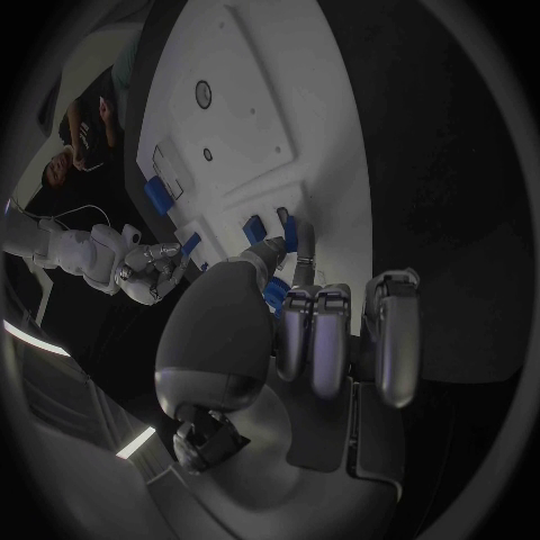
> Estimate depth: the surface at x=162, y=158. Tell me briefly.
Its depth is about 15.1 centimeters.
> Estimate depth: the surface at x=350, y=264. Tell me briefly.
Its depth is about 14.6 centimeters.
> Estimate depth: the surface at x=324, y=113. Tell me briefly.
Its depth is about 7.6 centimeters.
> Estimate depth: the surface at x=248, y=149. Tell me briefly.
Its depth is about 11.1 centimeters.
